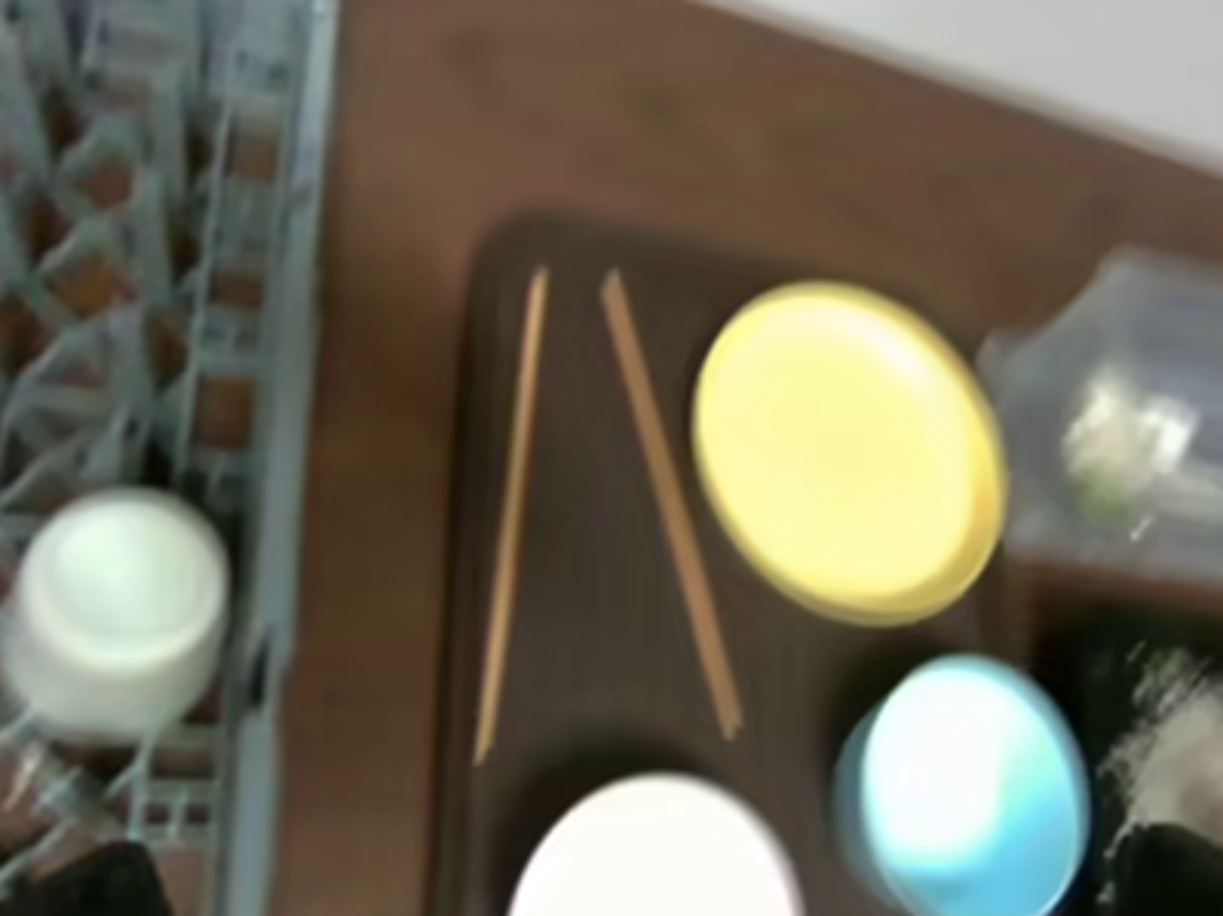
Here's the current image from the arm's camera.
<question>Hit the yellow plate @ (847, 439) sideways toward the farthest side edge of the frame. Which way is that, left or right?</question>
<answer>left</answer>
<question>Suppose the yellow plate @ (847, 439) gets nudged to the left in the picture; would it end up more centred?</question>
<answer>yes</answer>
